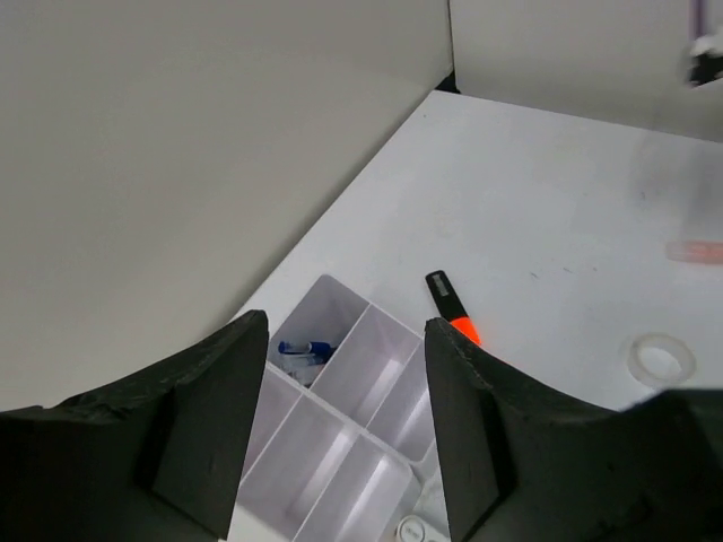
(1) When you look at this picture and think about how far things are from the camera, which would you say is nearer, point (537, 134) or point (95, 235)? Return JSON.
Solution: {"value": "point (95, 235)"}
(2) When you look at this picture and think about how far things are from the camera, which would you say is nearer, point (662, 68) or point (327, 428)? Return JSON.
Solution: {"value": "point (327, 428)"}
(3) When you look at this picture and think about how far things are from the camera, which would you say is nearer, point (637, 331) or point (244, 221)? Return JSON.
Solution: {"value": "point (637, 331)"}
